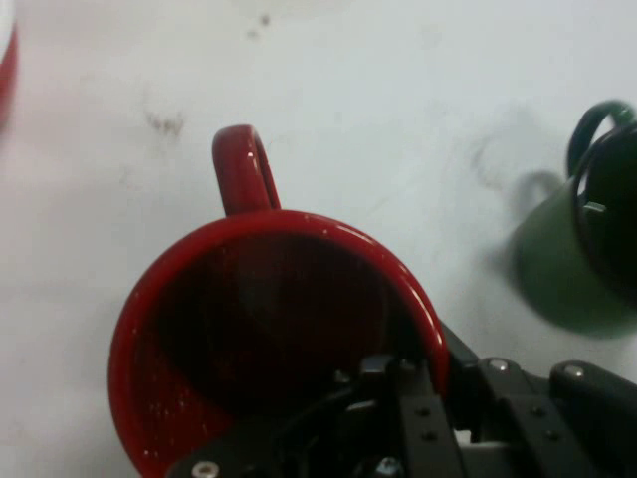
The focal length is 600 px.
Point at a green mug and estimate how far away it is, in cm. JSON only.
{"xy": [575, 243], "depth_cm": 23.8}
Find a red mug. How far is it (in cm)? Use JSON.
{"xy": [273, 298], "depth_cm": 19.9}
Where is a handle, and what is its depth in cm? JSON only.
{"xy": [240, 159], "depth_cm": 17.2}
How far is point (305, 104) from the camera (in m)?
0.328
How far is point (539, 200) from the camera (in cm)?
32.3
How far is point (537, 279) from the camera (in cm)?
29.2
